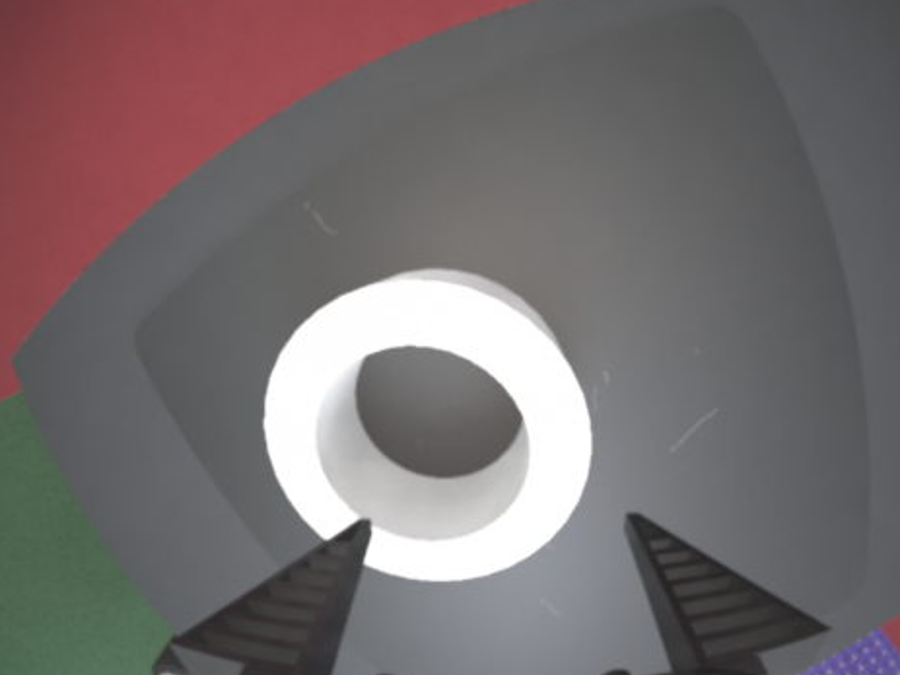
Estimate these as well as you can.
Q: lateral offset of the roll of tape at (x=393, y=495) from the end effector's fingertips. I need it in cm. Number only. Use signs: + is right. -4
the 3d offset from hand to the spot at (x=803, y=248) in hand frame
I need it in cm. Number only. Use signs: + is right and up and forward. [14, 8, 8]
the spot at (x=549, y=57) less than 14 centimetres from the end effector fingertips no
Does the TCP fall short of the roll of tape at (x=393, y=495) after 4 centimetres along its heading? yes
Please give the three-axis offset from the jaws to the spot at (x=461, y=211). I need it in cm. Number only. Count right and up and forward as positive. [-1, 9, 8]
